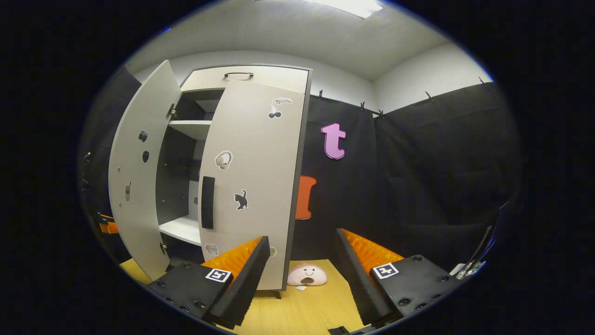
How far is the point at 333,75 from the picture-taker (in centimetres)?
172.5

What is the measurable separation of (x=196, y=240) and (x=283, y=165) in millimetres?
442

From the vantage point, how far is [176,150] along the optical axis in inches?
19.15

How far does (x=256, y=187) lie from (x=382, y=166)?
1.030m

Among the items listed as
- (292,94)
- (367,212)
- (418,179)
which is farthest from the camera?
(367,212)

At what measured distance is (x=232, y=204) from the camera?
0.377 m

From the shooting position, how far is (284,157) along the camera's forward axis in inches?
17.03

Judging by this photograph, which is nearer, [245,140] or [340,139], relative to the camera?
[245,140]

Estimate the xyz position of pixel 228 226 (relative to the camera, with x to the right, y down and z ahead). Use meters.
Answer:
(-0.201, 0.180, 0.367)

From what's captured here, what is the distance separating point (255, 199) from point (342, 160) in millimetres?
796

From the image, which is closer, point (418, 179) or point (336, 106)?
point (418, 179)

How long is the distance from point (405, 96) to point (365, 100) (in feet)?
2.092

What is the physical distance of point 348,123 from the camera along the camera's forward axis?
1.088 meters

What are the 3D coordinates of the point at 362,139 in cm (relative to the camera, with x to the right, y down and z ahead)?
(52.0, -28.5, 109.8)

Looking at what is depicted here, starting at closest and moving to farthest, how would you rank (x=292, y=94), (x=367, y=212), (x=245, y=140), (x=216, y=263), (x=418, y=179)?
1. (x=216, y=263)
2. (x=245, y=140)
3. (x=292, y=94)
4. (x=418, y=179)
5. (x=367, y=212)

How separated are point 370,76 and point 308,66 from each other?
1.075 meters

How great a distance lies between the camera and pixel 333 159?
1.026 metres

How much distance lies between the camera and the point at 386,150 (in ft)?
3.424

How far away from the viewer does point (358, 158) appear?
3.490 feet

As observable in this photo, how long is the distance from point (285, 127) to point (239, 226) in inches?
14.34

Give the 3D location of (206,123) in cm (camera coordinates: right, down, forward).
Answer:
(-32.3, -19.0, 42.8)

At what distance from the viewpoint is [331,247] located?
0.963 m

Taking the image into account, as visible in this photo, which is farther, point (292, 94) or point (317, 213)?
point (317, 213)
